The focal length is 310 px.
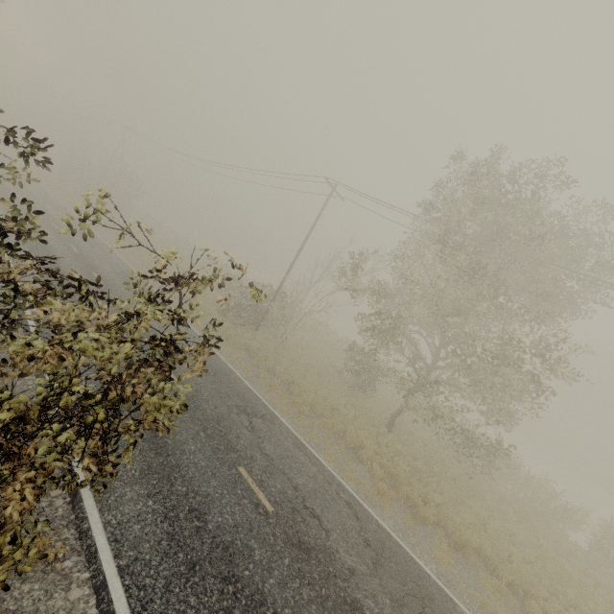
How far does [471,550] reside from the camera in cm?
1025

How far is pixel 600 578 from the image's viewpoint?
12867 mm

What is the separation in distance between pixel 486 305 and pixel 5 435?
14063 millimetres

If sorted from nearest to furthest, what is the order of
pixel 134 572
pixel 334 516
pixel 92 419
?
pixel 92 419 → pixel 134 572 → pixel 334 516

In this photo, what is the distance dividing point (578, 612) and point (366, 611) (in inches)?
361

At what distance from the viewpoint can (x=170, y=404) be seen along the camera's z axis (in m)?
4.11

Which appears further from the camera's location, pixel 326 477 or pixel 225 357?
pixel 225 357

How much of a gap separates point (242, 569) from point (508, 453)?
44.2 ft

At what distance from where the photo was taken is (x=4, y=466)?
4.24 metres

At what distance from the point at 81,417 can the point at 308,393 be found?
13.5 meters

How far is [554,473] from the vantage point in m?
28.8

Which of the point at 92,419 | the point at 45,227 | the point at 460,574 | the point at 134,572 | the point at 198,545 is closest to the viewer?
the point at 92,419

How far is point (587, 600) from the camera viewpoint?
11.2 m

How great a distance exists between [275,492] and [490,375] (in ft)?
29.7

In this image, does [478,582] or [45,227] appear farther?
[45,227]

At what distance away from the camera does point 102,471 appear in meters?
4.18

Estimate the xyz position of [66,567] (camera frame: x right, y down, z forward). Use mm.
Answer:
(-3954, 4285, 5051)

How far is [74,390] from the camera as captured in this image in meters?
4.06

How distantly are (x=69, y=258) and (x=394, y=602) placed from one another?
21339 millimetres

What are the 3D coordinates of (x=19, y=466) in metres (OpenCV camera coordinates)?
(-3.47, 1.93, 3.70)

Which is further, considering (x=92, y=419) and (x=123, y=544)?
(x=123, y=544)

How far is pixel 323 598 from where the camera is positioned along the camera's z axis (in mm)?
6352

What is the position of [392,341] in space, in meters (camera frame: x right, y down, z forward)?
(4.22, 1.67, 15.08)
